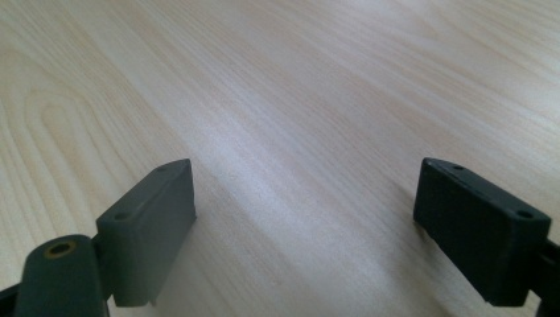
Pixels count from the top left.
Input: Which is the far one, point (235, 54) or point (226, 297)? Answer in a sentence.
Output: I'd go with point (235, 54).
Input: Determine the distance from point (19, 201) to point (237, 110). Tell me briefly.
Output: Roughly 90 mm in a straight line.
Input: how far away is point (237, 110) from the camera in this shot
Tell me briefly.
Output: Around 127 mm.
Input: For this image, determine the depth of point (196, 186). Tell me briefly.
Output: Somewhere near 110 mm.
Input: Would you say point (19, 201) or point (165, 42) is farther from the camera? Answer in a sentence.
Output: Point (165, 42) is the farther one.
